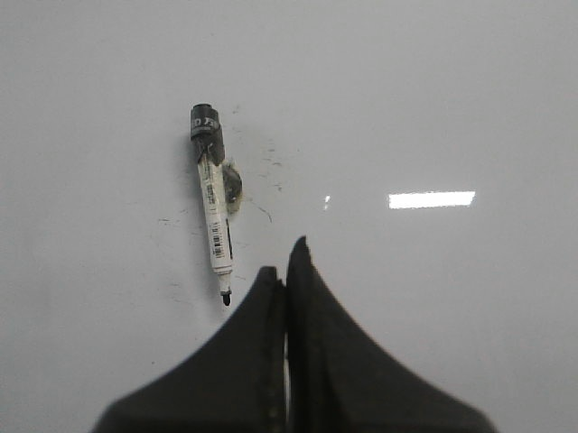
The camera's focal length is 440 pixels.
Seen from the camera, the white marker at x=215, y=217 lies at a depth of 28 centimetres.
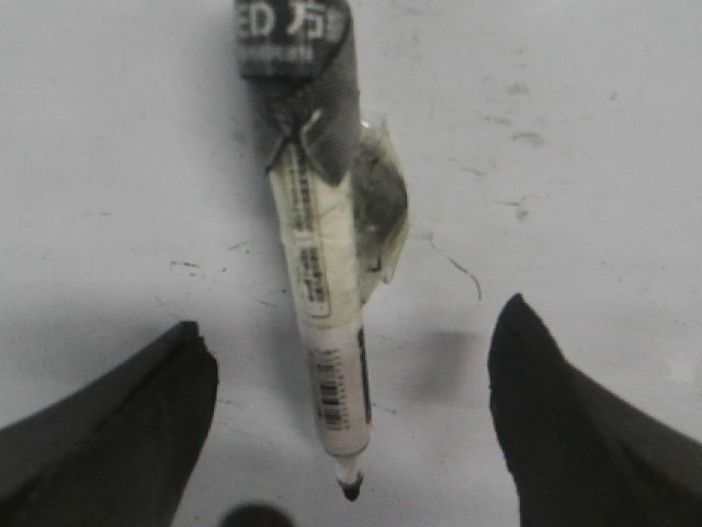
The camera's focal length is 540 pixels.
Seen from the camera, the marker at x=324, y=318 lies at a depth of 11 centimetres.
